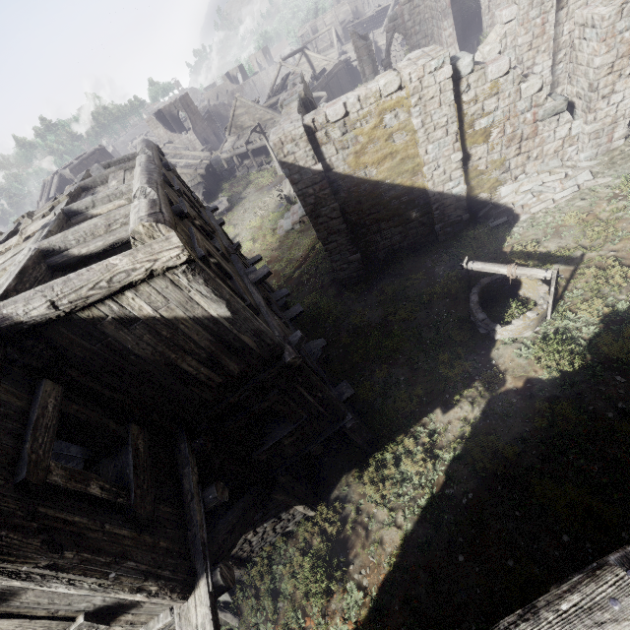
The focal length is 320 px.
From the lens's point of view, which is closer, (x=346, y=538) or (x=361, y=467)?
(x=346, y=538)

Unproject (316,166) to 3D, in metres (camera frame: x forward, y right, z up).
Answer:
(11.48, 0.05, 5.40)

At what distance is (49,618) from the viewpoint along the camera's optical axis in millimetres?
2938

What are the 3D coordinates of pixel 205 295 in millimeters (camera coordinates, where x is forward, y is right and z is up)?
(4422, -1541, 269)

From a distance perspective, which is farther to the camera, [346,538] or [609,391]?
[346,538]

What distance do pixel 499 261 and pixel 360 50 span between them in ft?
73.2

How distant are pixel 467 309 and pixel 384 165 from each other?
605 centimetres

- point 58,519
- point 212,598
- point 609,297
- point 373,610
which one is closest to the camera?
point 58,519

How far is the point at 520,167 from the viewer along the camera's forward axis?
39.3 ft

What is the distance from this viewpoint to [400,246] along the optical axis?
14367 millimetres

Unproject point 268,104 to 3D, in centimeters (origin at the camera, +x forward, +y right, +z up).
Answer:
(3847, -571, 2567)

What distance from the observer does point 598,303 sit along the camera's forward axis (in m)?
8.11

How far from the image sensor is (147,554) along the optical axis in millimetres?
3412

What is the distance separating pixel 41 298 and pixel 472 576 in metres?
8.51

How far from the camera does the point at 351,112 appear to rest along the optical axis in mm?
10508

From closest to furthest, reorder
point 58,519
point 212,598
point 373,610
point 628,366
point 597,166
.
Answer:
point 58,519 < point 212,598 < point 373,610 < point 628,366 < point 597,166

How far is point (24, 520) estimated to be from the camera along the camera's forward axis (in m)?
2.71

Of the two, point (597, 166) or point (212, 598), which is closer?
point (212, 598)

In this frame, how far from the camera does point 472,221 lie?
1340 centimetres

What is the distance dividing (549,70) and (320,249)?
13194 millimetres

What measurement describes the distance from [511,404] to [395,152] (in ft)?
29.7

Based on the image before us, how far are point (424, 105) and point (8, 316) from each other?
11717mm

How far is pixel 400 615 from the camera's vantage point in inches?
247
